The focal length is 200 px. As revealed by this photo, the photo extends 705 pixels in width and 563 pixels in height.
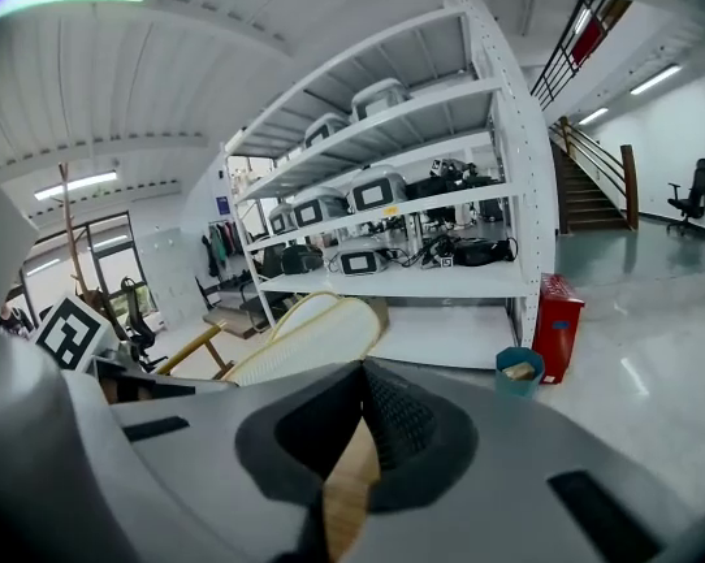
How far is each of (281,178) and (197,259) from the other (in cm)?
343.8

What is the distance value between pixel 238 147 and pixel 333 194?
3.135 feet

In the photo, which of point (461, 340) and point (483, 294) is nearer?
point (483, 294)

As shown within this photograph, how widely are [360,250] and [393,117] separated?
0.756m

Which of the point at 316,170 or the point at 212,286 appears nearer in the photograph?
the point at 316,170

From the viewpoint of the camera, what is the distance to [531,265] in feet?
2.008

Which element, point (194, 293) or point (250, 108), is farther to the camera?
point (194, 293)

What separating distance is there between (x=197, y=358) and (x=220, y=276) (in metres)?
2.399

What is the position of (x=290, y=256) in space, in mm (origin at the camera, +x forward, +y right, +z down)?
(1698, -548, -214)

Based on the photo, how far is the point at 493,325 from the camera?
42.75 inches

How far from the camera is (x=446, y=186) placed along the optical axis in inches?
31.11

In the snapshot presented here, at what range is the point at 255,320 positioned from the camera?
227.3 centimetres

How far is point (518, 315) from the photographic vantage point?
1.108 metres

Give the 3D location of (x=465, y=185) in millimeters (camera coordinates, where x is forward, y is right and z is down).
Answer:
(766, 520, -442)

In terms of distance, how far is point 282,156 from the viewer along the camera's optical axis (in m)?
1.730

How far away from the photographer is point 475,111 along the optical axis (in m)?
0.671

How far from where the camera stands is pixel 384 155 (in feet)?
4.153

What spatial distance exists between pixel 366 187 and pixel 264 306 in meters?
1.363

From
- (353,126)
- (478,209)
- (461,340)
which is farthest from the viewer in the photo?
(478,209)

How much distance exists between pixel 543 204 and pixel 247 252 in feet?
6.378

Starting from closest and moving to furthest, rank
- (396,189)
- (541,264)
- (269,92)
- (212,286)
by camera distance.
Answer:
(541,264)
(396,189)
(269,92)
(212,286)

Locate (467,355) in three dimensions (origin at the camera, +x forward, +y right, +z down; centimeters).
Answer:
(97.3, 63.6, 42.5)

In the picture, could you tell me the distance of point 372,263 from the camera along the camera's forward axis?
1.231 metres
